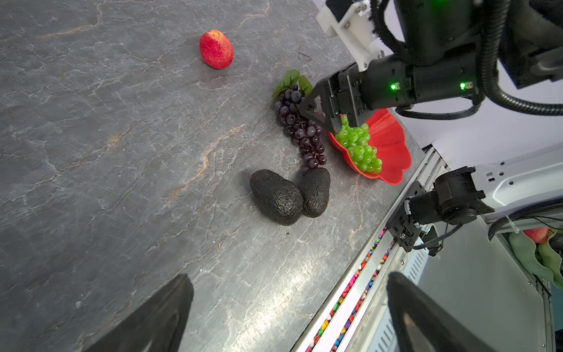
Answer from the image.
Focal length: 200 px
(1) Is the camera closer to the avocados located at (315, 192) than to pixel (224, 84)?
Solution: Yes.
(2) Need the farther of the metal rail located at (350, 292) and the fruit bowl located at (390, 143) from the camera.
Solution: fruit bowl
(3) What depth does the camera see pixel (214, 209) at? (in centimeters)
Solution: 28.0
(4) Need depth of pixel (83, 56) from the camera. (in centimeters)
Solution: 28.0
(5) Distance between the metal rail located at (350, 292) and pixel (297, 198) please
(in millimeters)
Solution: 184
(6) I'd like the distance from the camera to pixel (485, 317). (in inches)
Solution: 17.7
